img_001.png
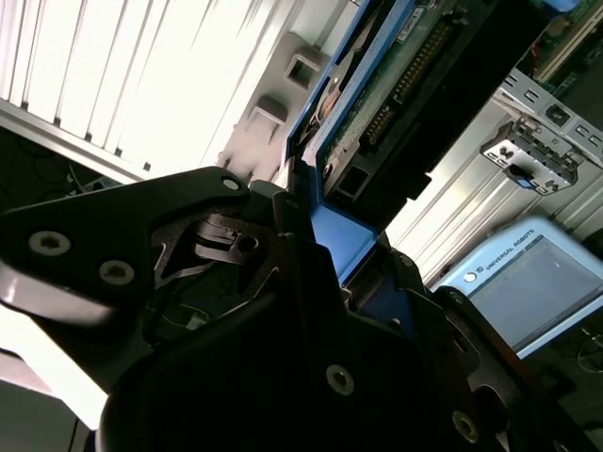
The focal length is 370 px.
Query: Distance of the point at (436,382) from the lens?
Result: Roughly 3.1 inches from the viewpoint.
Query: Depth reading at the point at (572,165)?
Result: Looks like 13.7 inches.
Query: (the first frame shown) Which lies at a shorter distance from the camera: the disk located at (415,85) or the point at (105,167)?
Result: Pretty sure it's the disk located at (415,85).
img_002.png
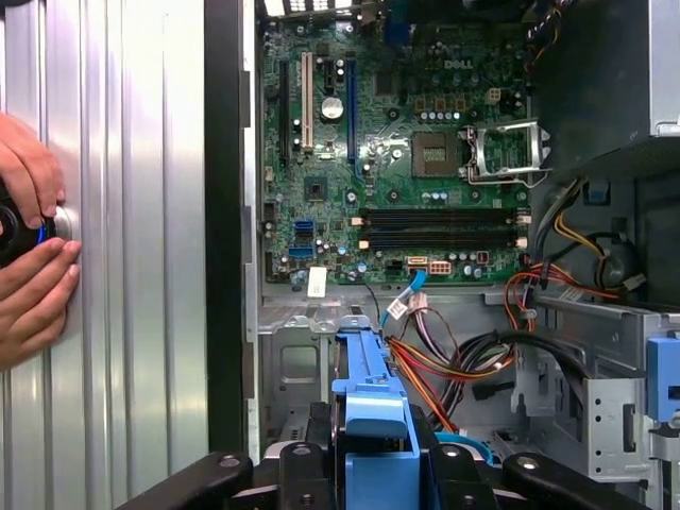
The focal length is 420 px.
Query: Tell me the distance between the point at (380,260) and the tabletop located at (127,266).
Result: I get 9.5 inches.
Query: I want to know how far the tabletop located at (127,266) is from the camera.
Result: 15.8 inches, roughly.
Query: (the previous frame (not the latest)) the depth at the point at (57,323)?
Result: I'd estimate 2.6 inches.
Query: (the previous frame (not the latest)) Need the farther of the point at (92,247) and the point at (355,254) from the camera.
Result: The point at (355,254) is the farther one.
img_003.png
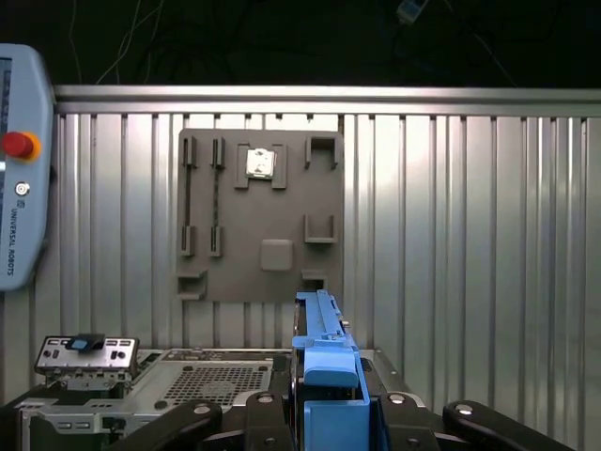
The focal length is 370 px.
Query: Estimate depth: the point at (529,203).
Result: 19.0 inches or so.
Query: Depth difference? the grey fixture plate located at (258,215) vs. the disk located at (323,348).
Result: 13.0 inches behind.
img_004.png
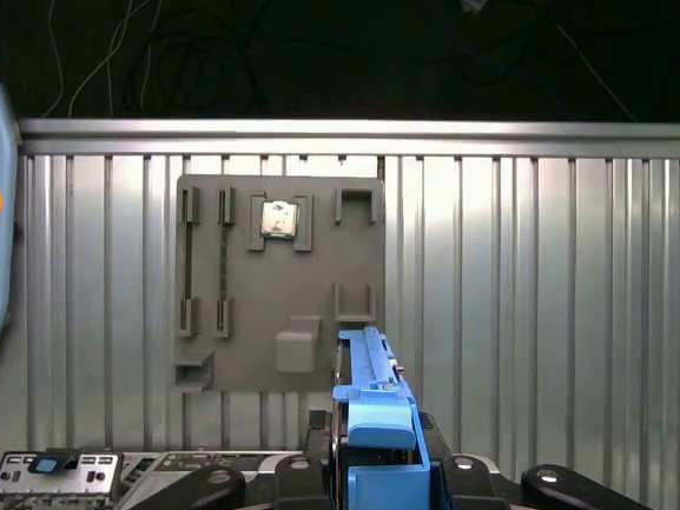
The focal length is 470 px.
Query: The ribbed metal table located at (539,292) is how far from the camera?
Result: It's roughly 18.9 inches from the lens.
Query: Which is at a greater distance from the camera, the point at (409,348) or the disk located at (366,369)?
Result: I'd go with the point at (409,348).
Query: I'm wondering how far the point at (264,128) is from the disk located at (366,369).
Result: I'd say 14.2 inches.
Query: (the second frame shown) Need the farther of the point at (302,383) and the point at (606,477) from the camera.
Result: Probably the point at (302,383).
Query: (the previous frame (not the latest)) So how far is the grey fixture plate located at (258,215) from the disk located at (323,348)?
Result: They're about 13.5 inches apart.
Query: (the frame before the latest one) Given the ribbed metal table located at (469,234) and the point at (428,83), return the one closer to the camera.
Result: The ribbed metal table located at (469,234) is nearer.
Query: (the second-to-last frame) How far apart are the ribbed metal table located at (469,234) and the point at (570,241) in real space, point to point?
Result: Straight line: 5.4 inches.
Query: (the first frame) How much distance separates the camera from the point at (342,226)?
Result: Looks like 5.1 inches.
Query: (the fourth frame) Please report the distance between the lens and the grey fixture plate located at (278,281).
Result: Close to 18.4 inches.
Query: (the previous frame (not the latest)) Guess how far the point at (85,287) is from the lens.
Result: 18.7 inches from the camera.
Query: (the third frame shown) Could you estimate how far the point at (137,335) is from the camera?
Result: 18.8 inches.
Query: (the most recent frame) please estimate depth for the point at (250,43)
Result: Its depth is about 51.2 inches.
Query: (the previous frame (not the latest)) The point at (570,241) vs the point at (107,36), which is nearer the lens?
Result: The point at (570,241) is in front.
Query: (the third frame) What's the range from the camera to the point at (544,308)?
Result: Close to 19.0 inches.
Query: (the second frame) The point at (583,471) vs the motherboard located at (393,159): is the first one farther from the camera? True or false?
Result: false
